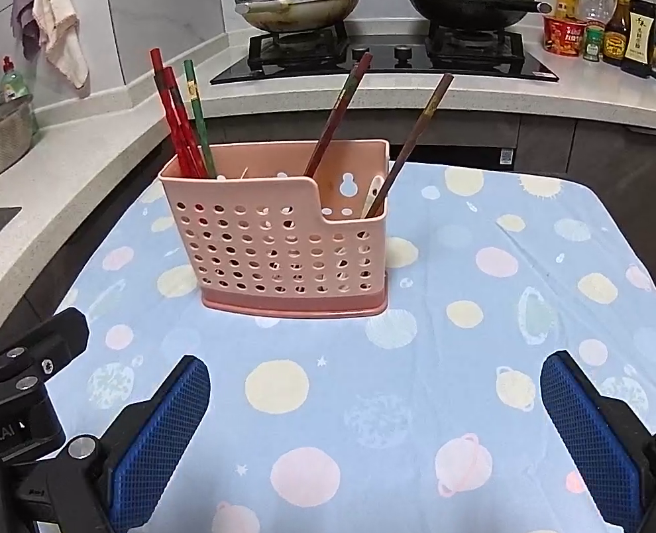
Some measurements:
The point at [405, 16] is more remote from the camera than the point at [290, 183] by 782 mm.
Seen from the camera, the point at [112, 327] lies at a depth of 384 mm.
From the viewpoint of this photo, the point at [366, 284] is 361 mm away.
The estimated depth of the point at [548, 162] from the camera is 726 mm.
